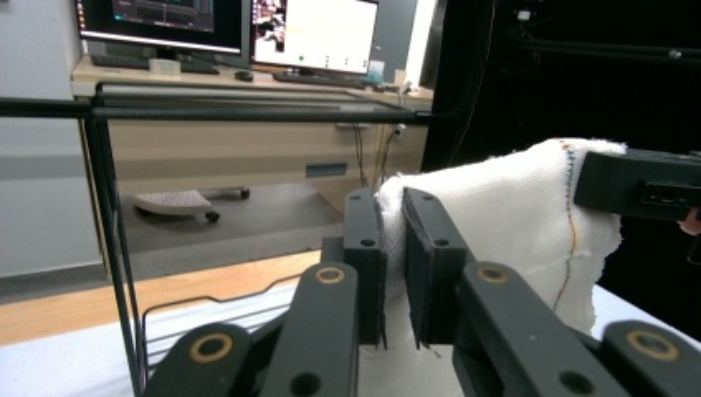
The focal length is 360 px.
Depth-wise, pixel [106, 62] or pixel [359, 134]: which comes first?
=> Pixel [106, 62]
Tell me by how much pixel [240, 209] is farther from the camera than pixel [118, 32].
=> 0.61m
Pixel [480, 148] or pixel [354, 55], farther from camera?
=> Pixel [354, 55]
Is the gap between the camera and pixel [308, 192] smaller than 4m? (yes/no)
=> Yes
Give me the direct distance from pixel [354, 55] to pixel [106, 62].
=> 1.09m
